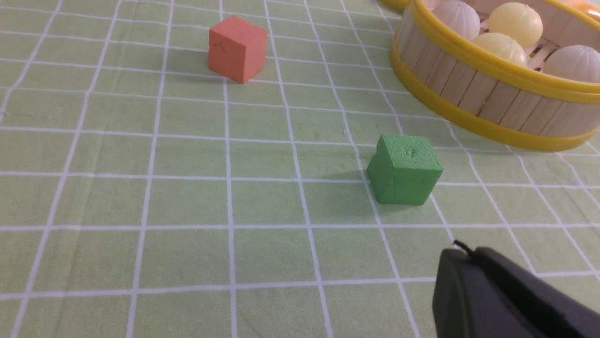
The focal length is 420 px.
Judging by the image, how wide do you think the green cube @ x=404, y=170 is, in metres?
0.051

For this image, determine the depth of the green cube @ x=404, y=170. Report lengths in metres.
0.265

